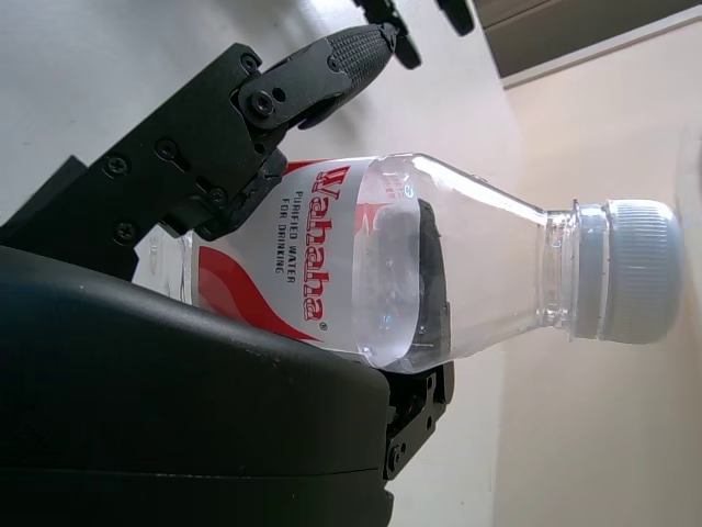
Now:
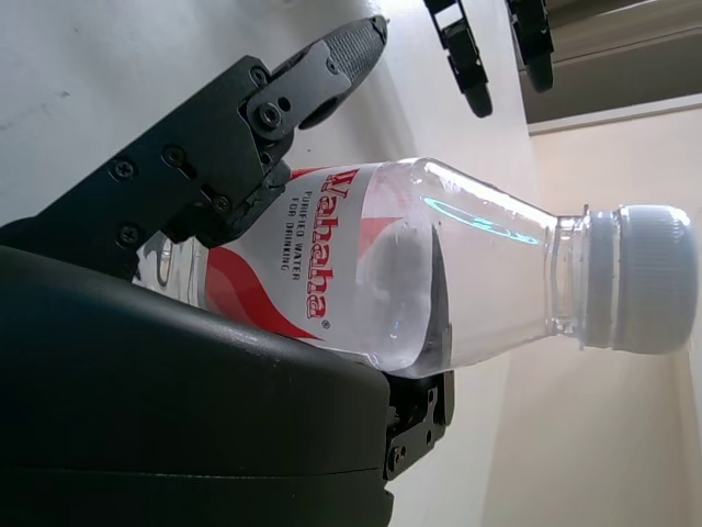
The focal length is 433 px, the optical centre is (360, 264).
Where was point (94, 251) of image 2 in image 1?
on the gripper
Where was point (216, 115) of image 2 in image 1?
on the gripper
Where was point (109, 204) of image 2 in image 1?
on the gripper
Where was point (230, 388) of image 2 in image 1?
on the gripper
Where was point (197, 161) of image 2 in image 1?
on the gripper
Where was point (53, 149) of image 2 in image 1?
out of view
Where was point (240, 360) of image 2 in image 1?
on the gripper
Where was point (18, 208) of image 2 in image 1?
out of view
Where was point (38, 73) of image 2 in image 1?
out of view
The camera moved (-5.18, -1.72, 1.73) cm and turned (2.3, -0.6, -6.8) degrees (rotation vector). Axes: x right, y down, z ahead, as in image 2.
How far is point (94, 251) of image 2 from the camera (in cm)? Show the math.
Same point in image 1: it moves with the camera, so can't triangulate
Depth by eye ~ 6.6 cm
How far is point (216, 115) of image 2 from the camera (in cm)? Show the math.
Same point in image 1: it moves with the camera, so can't triangulate
Depth by eye ~ 7.9 cm
